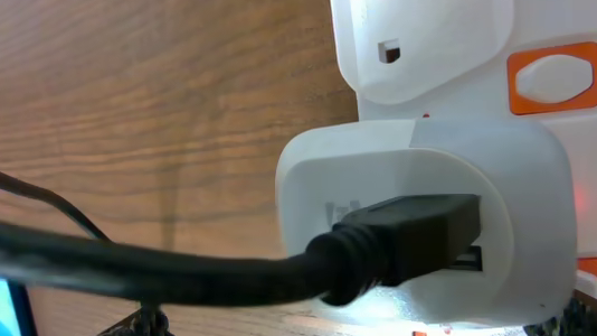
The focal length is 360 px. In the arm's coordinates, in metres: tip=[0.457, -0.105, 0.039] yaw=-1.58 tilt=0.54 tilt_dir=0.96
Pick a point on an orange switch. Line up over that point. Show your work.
Orange switch: pixel (554, 79)
Spot straight below the gripper: (396, 266)
Error right in the picture ≈ 0.046 m
Error up in the picture ≈ 0.063 m
Picture right, in the arm's axes = (cos(yaw), sin(yaw)) = (cos(-1.58), sin(-1.58)) = (-0.009, -1.000)
Picture up, in the arm's axes = (-sin(yaw), cos(yaw)) = (1.000, -0.009)
Move = error right * picture right + error up * picture up = 0.046 * (-0.009, -1.000) + 0.063 * (1.000, -0.009) = (0.063, -0.047) m
New position = tip + move = (0.457, -0.105) + (0.063, -0.047) = (0.520, -0.152) m
Distance to move = sqrt(0.063^2 + (-0.047)^2) = 0.079 m
Lined up before moving (within 0.02 m)? 0.079 >= 0.02, so no
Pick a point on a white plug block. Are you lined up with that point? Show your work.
White plug block: pixel (538, 222)
Spot straight below the gripper: (396, 266)
Error right in the picture ≈ 0.044 m
Error up in the picture ≈ 0.033 m
Picture right, in the arm's axes = (cos(yaw), sin(yaw)) = (cos(-1.58), sin(-1.58)) = (-0.009, -1.000)
Picture up, in the arm's axes = (-sin(yaw), cos(yaw)) = (1.000, -0.009)
Move = error right * picture right + error up * picture up = 0.044 * (-0.009, -1.000) + 0.033 * (1.000, -0.009) = (0.033, -0.044) m
New position = tip + move = (0.457, -0.105) + (0.033, -0.044) = (0.490, -0.149) m
Distance to move = sqrt(0.033^2 + (-0.044)^2) = 0.055 m
Lined up (within 0.02 m)? 0.055 >= 0.02, so no
